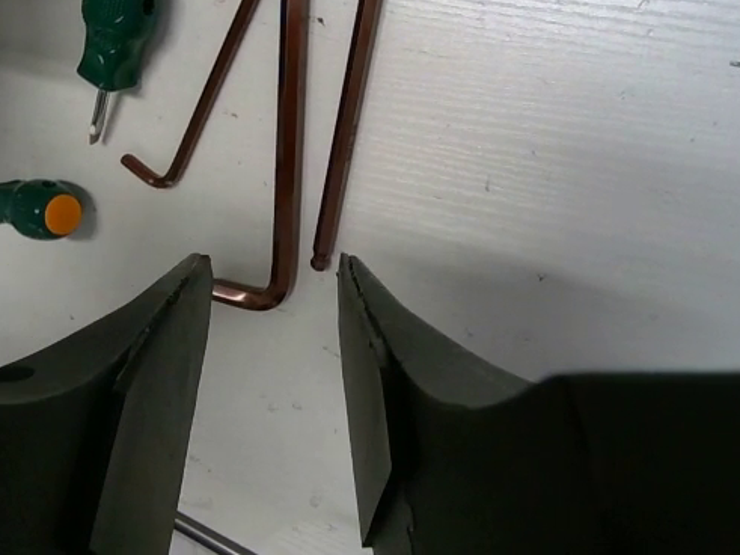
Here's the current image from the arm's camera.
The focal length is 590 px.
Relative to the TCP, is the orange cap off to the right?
no
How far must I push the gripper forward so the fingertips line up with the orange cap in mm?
114mm
